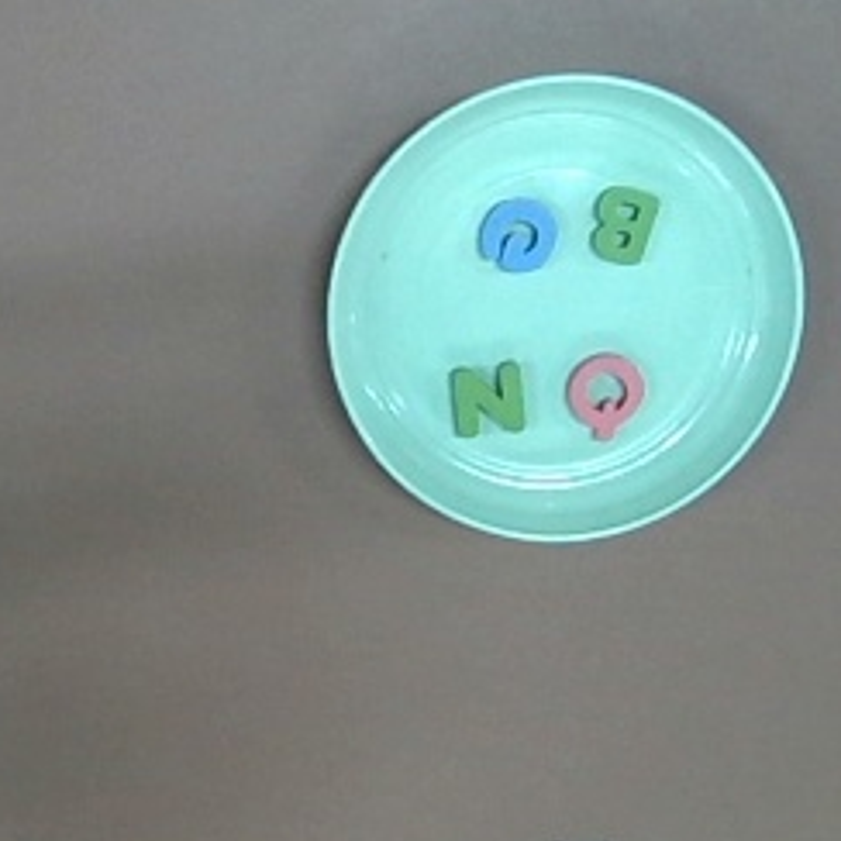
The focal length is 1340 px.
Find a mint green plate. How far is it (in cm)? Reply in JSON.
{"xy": [570, 270], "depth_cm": 57.4}
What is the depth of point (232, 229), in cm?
57.7
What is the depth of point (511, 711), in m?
0.62
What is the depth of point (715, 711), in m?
0.62
